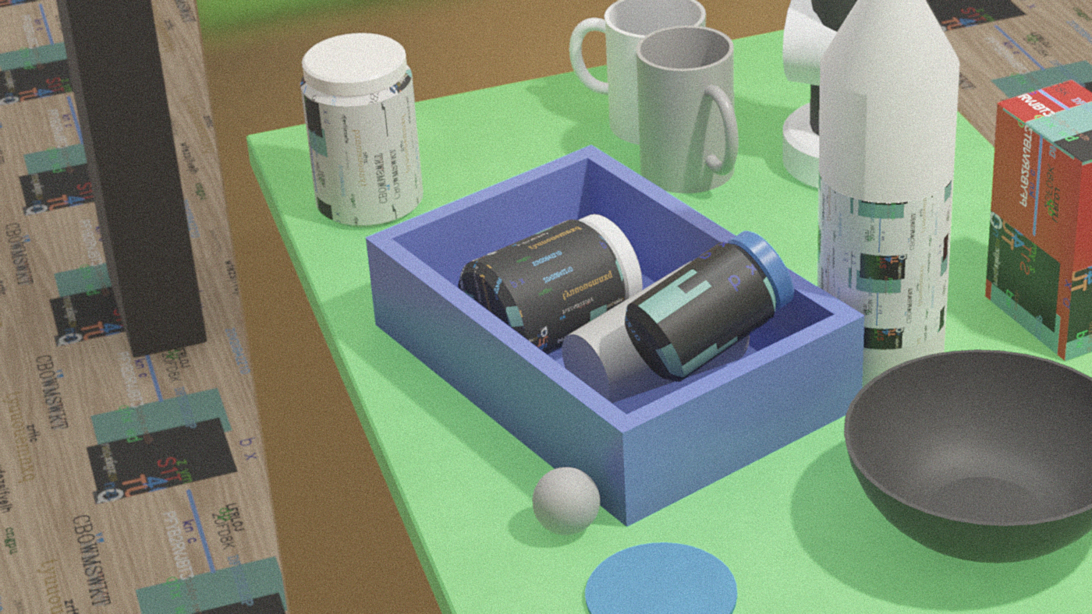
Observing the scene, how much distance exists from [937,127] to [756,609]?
0.33 metres

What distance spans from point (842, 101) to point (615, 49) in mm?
411

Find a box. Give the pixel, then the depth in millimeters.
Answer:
(1044, 217), 1550 millimeters

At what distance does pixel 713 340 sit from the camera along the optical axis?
147.2cm

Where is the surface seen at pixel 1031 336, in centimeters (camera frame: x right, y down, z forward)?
(34.1, 2.1, 160.6)

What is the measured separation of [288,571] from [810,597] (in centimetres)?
102.6

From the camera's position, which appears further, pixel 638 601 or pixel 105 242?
pixel 105 242

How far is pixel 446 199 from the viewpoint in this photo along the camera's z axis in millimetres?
1804

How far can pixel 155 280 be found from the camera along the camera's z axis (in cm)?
326.9

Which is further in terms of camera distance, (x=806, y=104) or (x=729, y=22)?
(x=729, y=22)

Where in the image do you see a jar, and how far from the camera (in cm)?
[361, 130], 172.2 cm

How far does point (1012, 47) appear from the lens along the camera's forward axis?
398.3cm

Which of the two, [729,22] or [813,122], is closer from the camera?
[813,122]

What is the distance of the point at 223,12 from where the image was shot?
1.98 metres

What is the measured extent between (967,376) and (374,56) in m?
0.53

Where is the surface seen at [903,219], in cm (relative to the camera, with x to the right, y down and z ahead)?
(23.1, -5.7, 147.7)

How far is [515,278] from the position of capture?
1.56 m

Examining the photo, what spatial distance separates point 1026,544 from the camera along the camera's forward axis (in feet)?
4.42

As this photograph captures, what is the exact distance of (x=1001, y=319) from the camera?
1.62 meters
